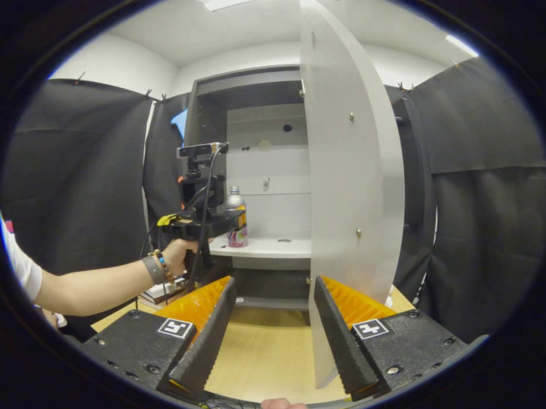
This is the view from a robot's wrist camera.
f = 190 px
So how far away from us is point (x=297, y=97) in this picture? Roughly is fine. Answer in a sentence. I'd say 62 cm.
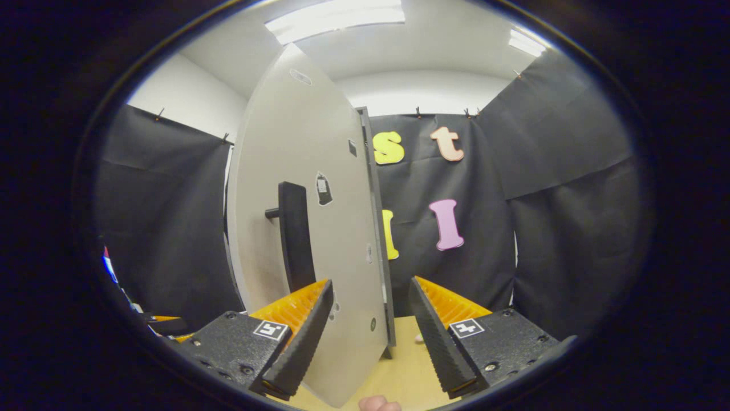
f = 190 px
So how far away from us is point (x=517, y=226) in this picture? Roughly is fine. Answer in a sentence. I'd say 81 cm.
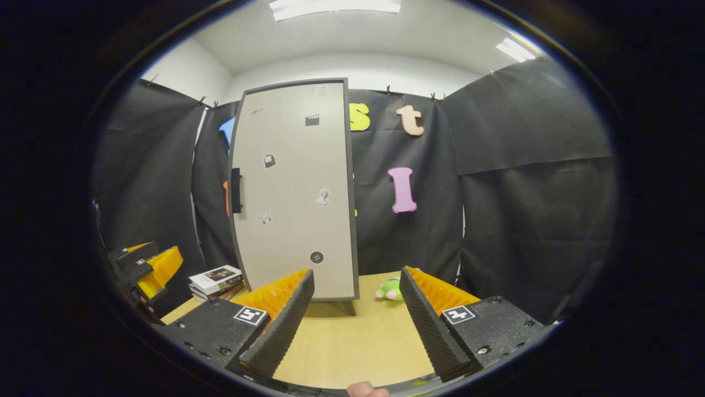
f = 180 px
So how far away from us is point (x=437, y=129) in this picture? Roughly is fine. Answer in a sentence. I'd say 107 cm.
